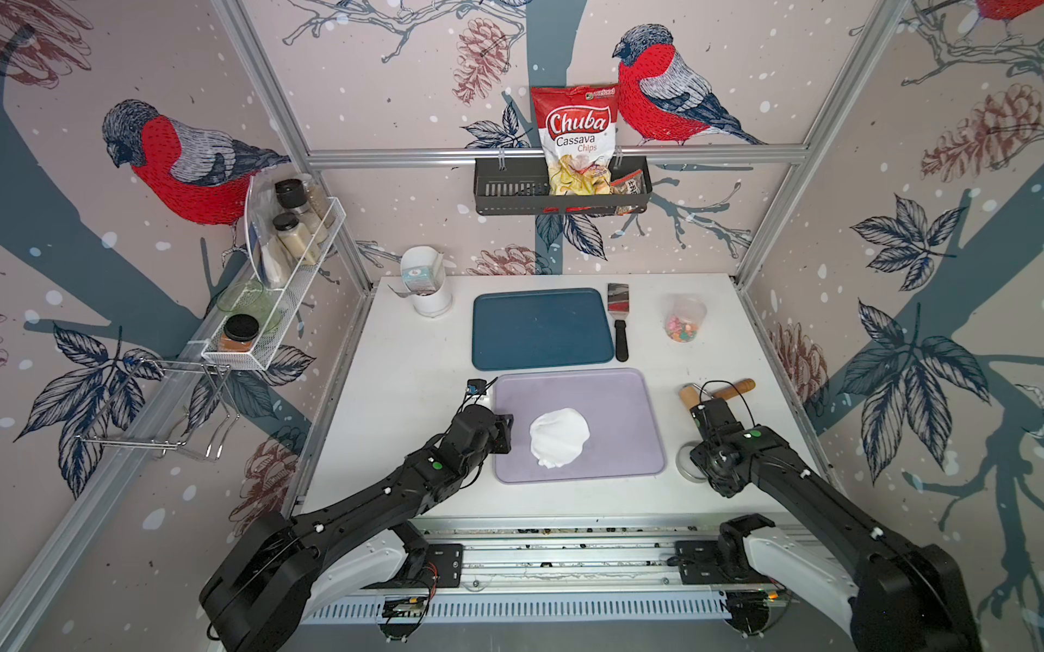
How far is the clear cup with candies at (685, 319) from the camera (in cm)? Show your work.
Opposite edges: (677, 341), (693, 297)
Real size ~ 12.5 cm
Size in the image = sqrt((693 - 677)**2 + (341 - 297)**2) = 47 px
Focal length ~ 400 px
Depth = focal length * real size / size in the image = 400 * 12.5 / 47 = 106.4 cm
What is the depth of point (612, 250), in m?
1.214
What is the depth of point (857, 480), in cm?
84.1
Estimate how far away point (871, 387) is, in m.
0.805
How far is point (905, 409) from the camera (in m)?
0.734
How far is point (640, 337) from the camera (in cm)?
108.7
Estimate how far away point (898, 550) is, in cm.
42.0
